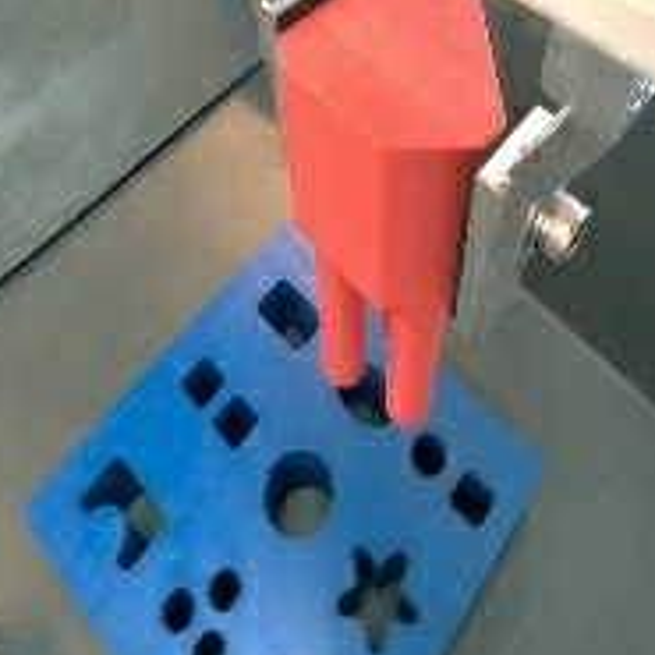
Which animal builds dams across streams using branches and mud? Beavers build dams across streams using branches and mud.
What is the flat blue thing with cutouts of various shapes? It is a board with holes for fitting shaped pegs into.
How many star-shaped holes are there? Just one
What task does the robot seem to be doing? Inserting a pegged piece into matching holes
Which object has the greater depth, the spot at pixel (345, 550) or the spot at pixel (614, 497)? The spot at pixel (614, 497) is more distant.
